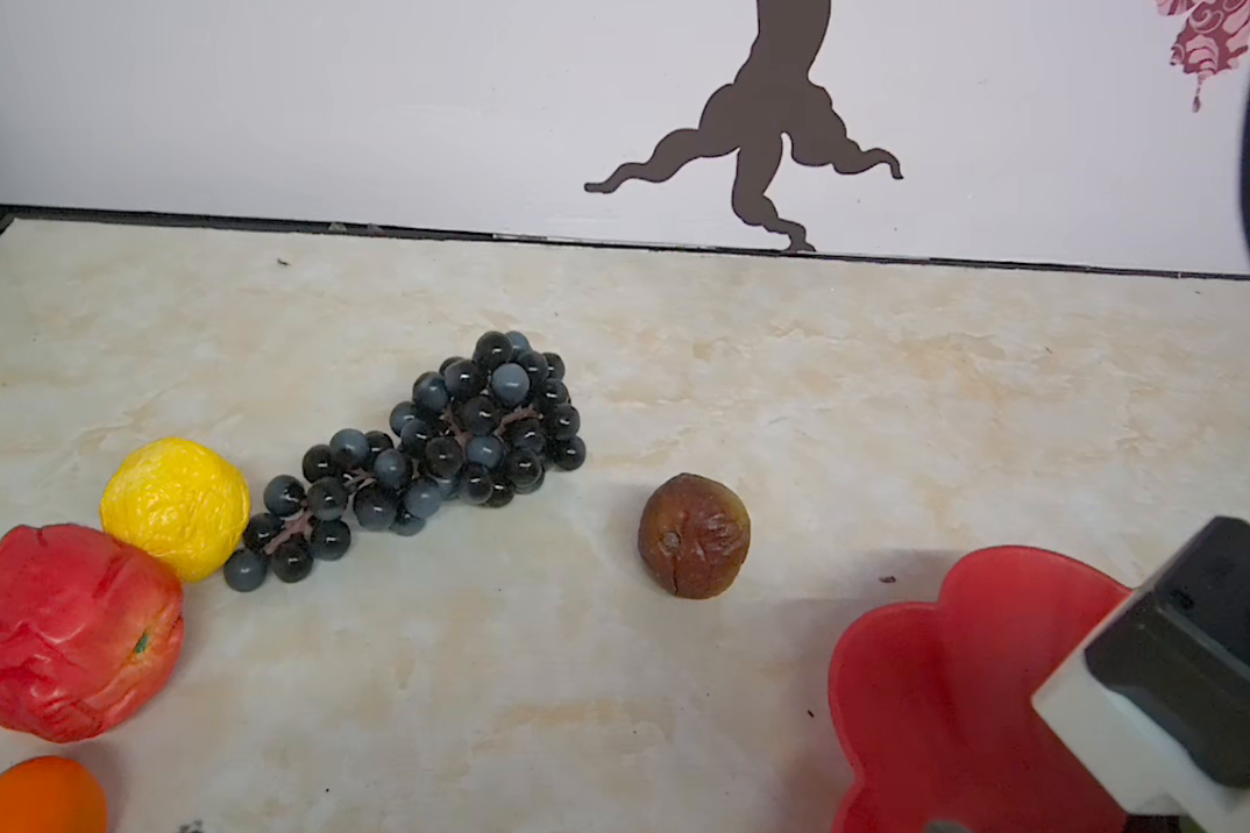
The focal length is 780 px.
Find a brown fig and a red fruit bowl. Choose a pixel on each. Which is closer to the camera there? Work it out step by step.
Brown fig: pixel (697, 514), depth ~ 34.0 cm
Red fruit bowl: pixel (953, 752), depth ~ 30.8 cm
Comparison: 30.8 < 34.0
Closer to the camera: red fruit bowl
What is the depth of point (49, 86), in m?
0.524
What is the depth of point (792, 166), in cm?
60.6
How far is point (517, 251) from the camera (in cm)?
56.6
